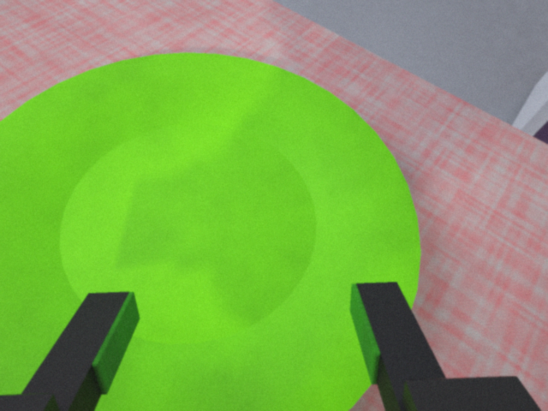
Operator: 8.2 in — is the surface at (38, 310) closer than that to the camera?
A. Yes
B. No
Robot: A
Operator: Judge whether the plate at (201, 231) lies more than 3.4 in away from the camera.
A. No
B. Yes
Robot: B
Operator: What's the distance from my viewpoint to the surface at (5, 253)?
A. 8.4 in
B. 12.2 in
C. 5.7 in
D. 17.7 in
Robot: C
